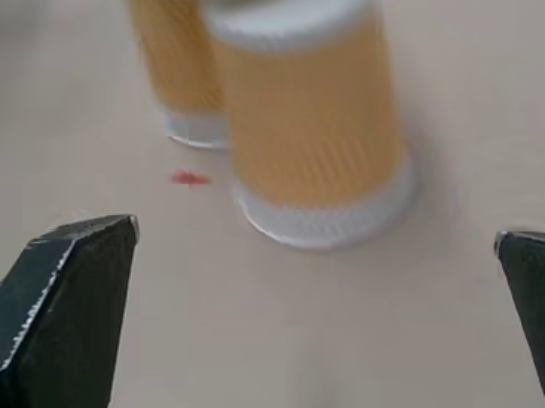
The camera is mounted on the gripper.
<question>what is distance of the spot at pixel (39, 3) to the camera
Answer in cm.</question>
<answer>39.1 cm.</answer>
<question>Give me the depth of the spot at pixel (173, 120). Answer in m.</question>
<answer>0.264 m, roughly.</answer>
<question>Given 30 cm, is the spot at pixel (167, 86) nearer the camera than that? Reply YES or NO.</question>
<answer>YES</answer>
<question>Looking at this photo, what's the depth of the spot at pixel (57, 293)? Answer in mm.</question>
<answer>Roughly 67 mm.</answer>
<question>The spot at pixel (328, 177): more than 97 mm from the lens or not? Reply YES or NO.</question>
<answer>YES</answer>
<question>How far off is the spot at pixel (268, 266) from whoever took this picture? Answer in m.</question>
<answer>Its depth is about 0.216 m.</answer>
